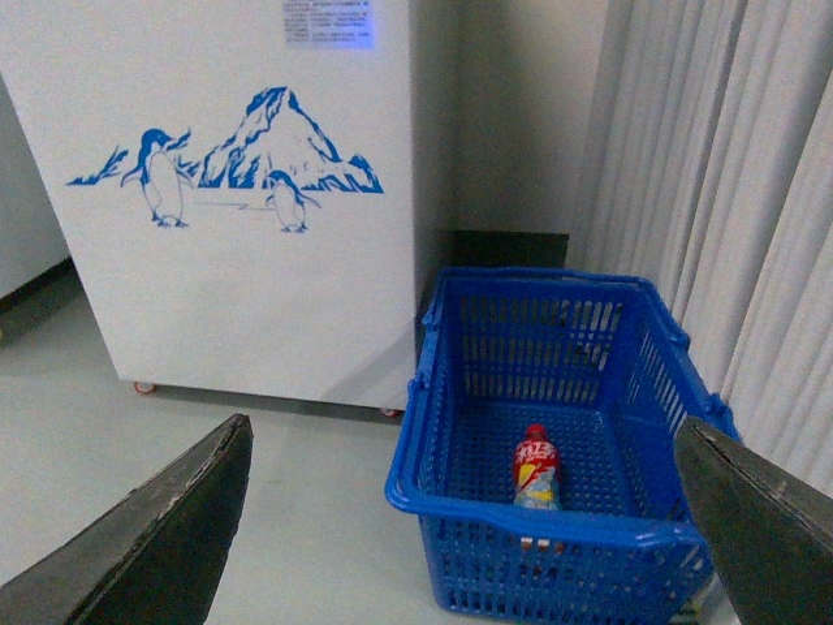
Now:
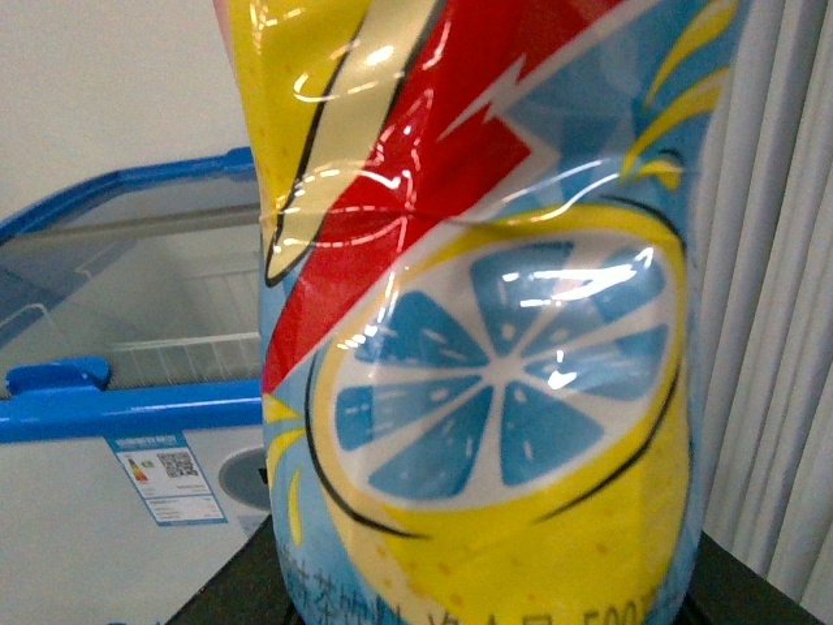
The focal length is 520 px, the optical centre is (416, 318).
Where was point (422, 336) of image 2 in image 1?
out of view
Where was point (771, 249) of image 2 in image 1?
out of view
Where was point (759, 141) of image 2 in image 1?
out of view
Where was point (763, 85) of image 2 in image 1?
out of view
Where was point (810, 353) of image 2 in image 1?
out of view
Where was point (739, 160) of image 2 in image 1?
out of view
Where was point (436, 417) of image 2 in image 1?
out of view
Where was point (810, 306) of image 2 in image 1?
out of view
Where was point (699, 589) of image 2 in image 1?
on the gripper
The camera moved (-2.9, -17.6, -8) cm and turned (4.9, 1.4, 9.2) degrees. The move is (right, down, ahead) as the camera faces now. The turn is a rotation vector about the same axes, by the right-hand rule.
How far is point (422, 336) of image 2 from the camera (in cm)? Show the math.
Match in image 1: out of view, so can't triangulate
Depth by eye ~ 6.0 cm
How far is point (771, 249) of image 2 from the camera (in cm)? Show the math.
Match in image 1: out of view, so can't triangulate
Depth by eye ~ 43.1 cm
